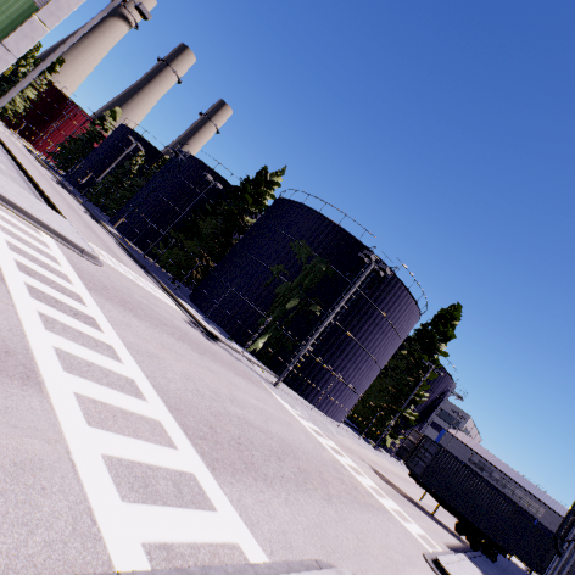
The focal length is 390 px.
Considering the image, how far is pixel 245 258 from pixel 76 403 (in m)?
27.2

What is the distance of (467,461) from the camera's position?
65390 millimetres

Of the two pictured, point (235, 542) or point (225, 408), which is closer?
point (235, 542)

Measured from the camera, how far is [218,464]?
783cm

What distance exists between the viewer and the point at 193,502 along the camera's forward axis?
5945 mm

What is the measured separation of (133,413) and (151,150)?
60.5 metres

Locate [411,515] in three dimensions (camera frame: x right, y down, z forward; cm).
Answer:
(616, 1124, 1889)

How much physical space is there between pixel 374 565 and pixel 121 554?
23.6 ft

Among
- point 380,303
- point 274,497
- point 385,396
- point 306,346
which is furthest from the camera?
point 385,396

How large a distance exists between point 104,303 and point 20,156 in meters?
36.0

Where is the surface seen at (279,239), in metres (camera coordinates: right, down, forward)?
(-0.51, -3.98, 32.16)

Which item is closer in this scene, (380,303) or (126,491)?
(126,491)

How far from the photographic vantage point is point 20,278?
364 inches

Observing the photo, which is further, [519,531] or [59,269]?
[519,531]

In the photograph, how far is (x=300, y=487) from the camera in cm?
1022

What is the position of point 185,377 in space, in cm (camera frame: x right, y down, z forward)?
(-292, 262, 1183)

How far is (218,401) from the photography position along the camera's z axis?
474 inches

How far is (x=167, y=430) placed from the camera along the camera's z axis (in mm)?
7567

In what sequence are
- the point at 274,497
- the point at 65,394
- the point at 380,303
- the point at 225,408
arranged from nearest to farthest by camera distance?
1. the point at 65,394
2. the point at 274,497
3. the point at 225,408
4. the point at 380,303

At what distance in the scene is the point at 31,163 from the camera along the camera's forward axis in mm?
41655

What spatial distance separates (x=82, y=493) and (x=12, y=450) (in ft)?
2.78

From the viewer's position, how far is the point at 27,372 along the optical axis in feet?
19.6

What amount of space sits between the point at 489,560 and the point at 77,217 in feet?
115
